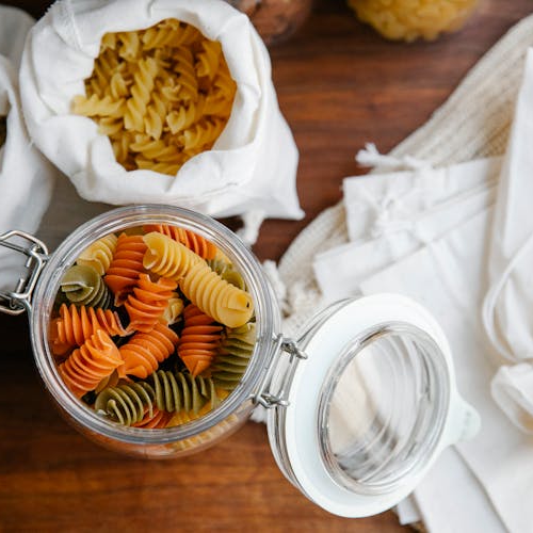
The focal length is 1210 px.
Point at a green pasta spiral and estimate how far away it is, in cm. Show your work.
Pixel: (157, 397)
Edge pixels: (95, 405), (215, 388)
Size in the image = √((215 - 95)² + (405 - 388)²) = 121 px
Physical size ≈ 4.9 cm
Depth = focal length × physical size / size in the image = 1210 × 4.9 / 121 = 49.0 cm
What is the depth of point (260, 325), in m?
0.485
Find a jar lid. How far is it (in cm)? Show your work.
Pixel: (367, 405)
Edge pixels: (324, 507), (412, 301)
Size in the image = √((412 - 324)² + (507 - 301)²) = 224 px
Physical size ≈ 9.9 cm
Depth = focal length × physical size / size in the image = 1210 × 9.9 / 224 = 53.5 cm
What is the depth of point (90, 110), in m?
0.536
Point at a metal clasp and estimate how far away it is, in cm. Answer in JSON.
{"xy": [25, 277], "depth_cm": 50.0}
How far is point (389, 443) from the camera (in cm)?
55.2
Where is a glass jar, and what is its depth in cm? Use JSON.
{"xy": [304, 384], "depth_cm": 50.0}
